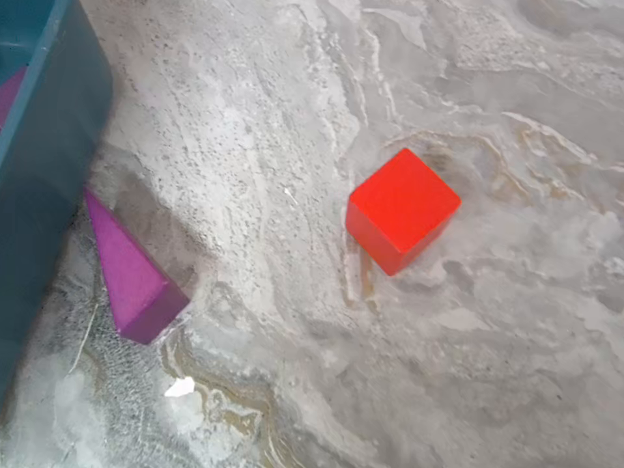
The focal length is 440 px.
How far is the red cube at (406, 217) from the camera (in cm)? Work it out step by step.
Physical size ~ 3.2 cm
Opposite edges: (368, 177), (430, 243)
Size in the image = sqrt((430 - 368)**2 + (243 - 177)**2) = 91 px
Depth = focal length * physical size / size in the image = 440 * 3.2 / 91 = 15.5 cm
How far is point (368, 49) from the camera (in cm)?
21.5
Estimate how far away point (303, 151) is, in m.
0.205
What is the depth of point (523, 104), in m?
0.195
